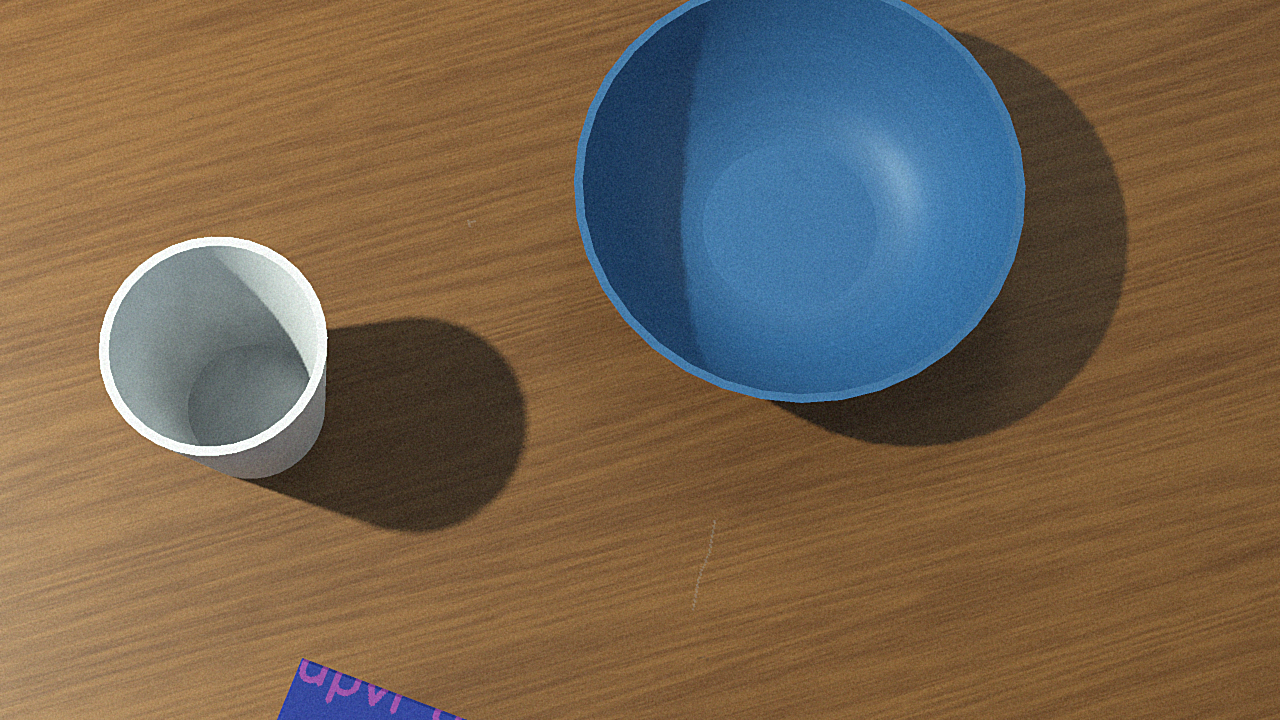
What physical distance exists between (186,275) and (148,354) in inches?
1.29

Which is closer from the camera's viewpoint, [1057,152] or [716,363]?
[716,363]

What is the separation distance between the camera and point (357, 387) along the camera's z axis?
832 mm

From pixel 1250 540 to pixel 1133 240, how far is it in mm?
117

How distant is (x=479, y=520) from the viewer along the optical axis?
81.9 cm

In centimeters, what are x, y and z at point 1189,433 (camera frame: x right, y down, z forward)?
(19.7, 2.6, 83.0)

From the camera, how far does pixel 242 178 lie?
0.85 m

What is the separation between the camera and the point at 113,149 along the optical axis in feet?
2.80

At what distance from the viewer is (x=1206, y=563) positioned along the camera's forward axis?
2.684ft

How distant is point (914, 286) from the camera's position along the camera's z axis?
0.83 m

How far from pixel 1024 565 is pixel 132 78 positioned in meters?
0.37

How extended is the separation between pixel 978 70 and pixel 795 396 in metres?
0.14

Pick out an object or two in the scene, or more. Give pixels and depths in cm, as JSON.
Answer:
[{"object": "bowl", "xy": [799, 193], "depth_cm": 84.8}]

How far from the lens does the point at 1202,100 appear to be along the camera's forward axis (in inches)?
34.01

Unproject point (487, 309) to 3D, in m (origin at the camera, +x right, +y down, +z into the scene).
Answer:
(-0.055, -0.018, 0.840)

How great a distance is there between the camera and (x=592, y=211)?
805 mm

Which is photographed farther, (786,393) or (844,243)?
(844,243)
